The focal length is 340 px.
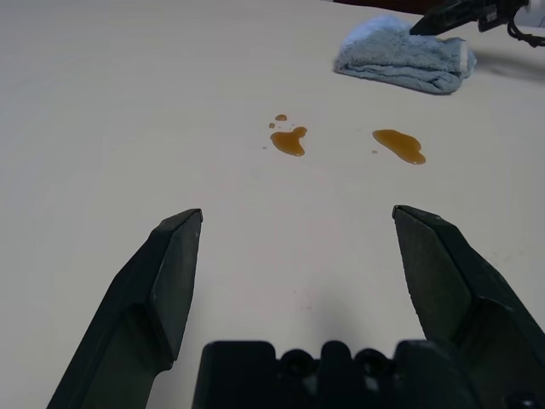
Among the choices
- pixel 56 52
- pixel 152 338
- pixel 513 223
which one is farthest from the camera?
pixel 56 52

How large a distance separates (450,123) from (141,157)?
12.10 inches

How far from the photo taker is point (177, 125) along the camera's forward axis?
0.308 metres

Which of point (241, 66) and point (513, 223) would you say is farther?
point (241, 66)

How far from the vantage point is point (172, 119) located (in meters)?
0.316

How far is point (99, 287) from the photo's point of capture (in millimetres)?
177

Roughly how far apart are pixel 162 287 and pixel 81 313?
10.7 cm

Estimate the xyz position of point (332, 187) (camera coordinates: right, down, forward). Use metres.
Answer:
(0.045, -0.014, 0.256)

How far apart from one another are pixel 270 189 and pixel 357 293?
10.0 centimetres

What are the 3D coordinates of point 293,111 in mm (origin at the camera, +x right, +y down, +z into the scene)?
(21, -97, 345)

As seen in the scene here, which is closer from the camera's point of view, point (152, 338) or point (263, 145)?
point (152, 338)

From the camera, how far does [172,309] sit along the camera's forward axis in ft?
0.304

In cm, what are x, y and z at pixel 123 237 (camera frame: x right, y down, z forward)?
(-9.1, 1.9, 20.4)

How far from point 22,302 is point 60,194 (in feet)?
0.280

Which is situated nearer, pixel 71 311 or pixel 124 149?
pixel 71 311

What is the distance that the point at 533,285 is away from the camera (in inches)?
7.74

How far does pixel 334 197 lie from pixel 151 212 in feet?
0.421

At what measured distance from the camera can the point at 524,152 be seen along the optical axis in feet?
1.037

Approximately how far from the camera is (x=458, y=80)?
1.292 feet

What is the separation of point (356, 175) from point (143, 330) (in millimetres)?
219

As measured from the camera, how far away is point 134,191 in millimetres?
237

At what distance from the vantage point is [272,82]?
15.63 inches

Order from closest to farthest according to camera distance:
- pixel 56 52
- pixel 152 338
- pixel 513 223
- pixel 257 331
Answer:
pixel 152 338 < pixel 257 331 < pixel 513 223 < pixel 56 52
